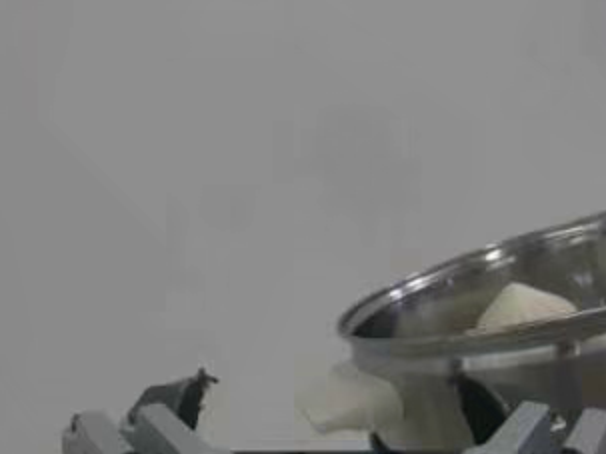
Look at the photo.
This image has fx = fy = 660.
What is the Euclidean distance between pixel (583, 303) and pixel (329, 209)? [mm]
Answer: 291 mm
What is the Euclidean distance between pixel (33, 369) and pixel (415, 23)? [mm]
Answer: 540 mm
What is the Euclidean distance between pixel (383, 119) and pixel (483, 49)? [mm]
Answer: 130 mm
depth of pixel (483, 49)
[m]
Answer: 0.700 m
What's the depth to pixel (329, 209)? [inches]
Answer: 27.5 in
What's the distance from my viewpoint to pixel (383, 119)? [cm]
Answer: 69.6 cm
